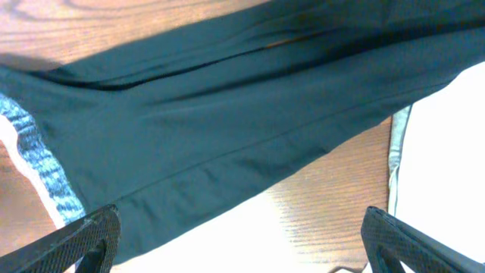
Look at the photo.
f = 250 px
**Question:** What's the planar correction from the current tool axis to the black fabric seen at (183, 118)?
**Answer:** 3.1in to the left, then 1.8in down

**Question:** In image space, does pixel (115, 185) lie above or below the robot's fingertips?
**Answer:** above

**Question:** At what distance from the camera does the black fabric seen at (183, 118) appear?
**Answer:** 13.1in

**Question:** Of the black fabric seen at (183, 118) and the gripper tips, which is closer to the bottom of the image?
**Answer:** the gripper tips

